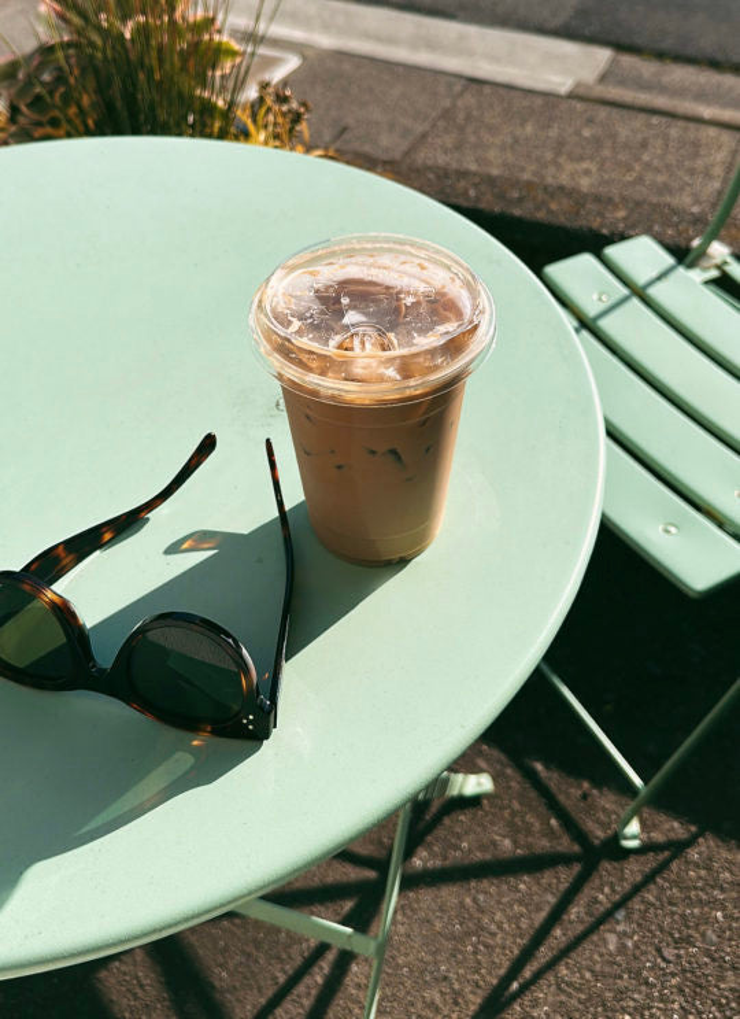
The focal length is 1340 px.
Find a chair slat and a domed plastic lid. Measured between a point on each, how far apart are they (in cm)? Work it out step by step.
Chair slat: at (666, 527), depth ≈ 87.9 cm
Domed plastic lid: at (373, 318), depth ≈ 56.2 cm
Gap in the image plane ≈ 21.3 cm
Depth gap = 87.9 − 56.2 = 31.7 cm
Distance = √(gap in the image plane² + depth gap²) = √(21.3² + 31.7²) = 38.2 cm
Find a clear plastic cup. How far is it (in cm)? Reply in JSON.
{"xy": [373, 381], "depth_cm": 53.7}
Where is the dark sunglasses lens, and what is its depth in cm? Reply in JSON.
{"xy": [185, 675], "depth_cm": 55.7}
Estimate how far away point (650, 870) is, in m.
0.986
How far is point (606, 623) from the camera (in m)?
1.173
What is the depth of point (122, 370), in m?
0.737
